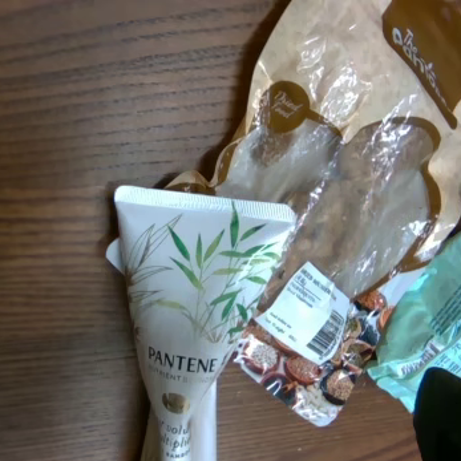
Side offset from my fingertips to the white barcode label at (304, 318), in centimeters?
Answer:
6.3 cm to the right
how far is the green packet at (459, 306) off the gripper centerline, left or right, in centimeters?
Answer:
15.5 cm to the right
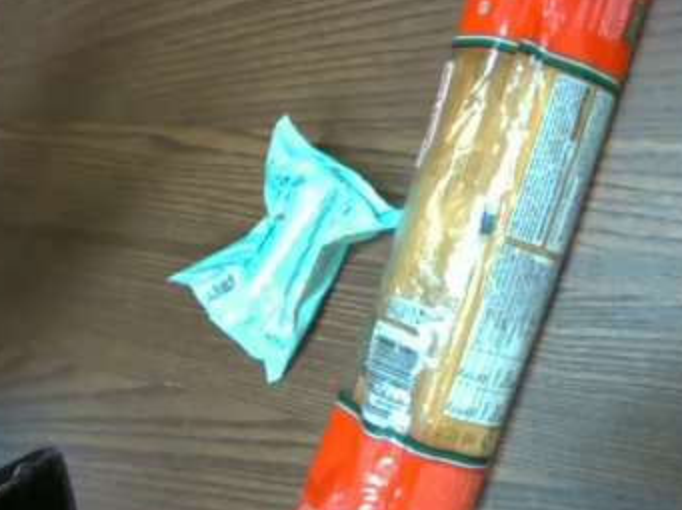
Side offset from my fingertips to the green packet at (261, 283), in centimeters?
Answer:
6.6 cm to the left
how far is the white barcode label at (395, 355) off the gripper centerline, left or right, in centimeters?
Answer:
0.5 cm to the right
